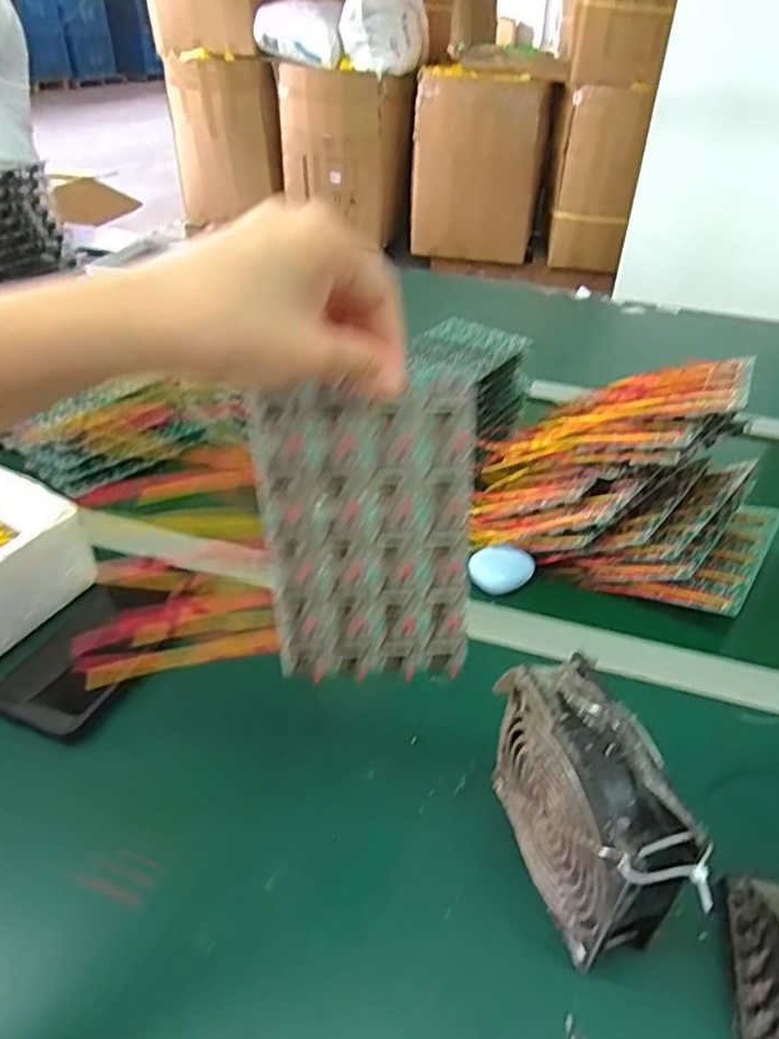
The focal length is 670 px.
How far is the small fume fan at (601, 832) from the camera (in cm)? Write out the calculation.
Edge pixels: (510, 668), (648, 943)
True span ≈ 16.9 cm
Span in pixels = √((648 - 510)² + (943 - 668)²) = 308 px
Distance = focal length × true span / span in pixels = 670 × 16.9 / 308 = 36.8 cm
